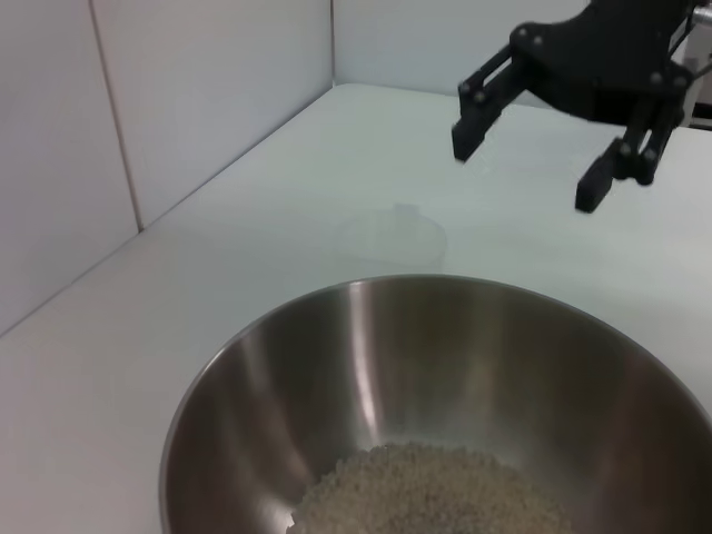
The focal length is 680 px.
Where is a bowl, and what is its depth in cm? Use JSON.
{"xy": [445, 368], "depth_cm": 37.8}
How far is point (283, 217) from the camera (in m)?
0.59
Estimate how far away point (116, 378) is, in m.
0.43
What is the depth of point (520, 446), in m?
0.36
